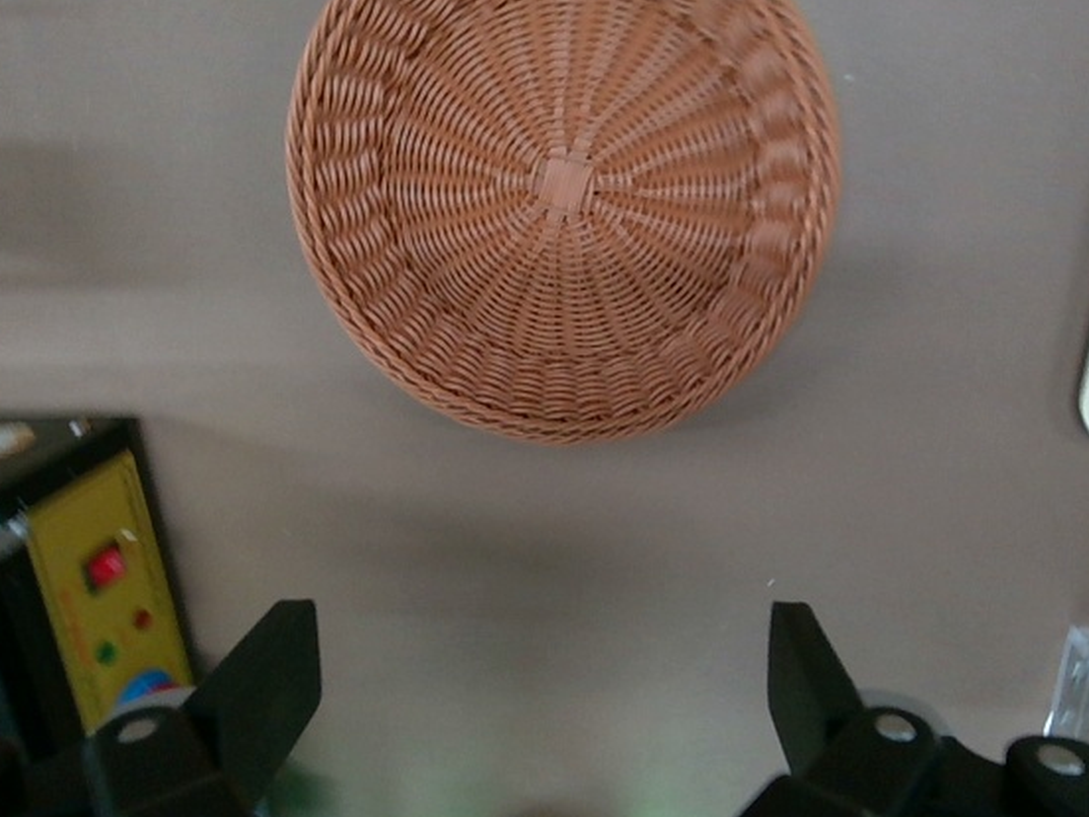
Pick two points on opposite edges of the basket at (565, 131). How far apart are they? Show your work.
Physical size: about 29.1 cm
Opposite edges: (289, 163), (837, 163)
Size in the image = 837 - 289 = 548 px
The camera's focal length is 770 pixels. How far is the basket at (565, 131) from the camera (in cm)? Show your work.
Depth = focal length * physical size / size in the image = 770 * 29.1 / 548 = 40.9 cm
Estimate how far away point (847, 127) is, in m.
0.432
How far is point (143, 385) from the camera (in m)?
0.530
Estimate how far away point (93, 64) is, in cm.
46.2
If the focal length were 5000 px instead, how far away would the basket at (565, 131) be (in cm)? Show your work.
Depth = focal length * physical size / size in the image = 5000 * 29.1 / 548 = 265.5 cm
